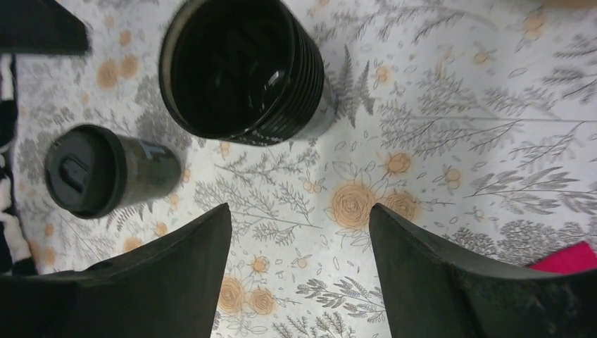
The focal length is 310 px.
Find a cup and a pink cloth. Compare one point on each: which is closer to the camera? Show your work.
Cup: at (110, 170), depth ≈ 26.5 cm
Pink cloth: at (573, 260), depth ≈ 22.1 cm
Compare the depths: 22.1 < 26.5
Closer: pink cloth
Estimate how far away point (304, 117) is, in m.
0.189
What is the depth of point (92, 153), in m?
0.258
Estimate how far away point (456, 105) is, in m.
0.252
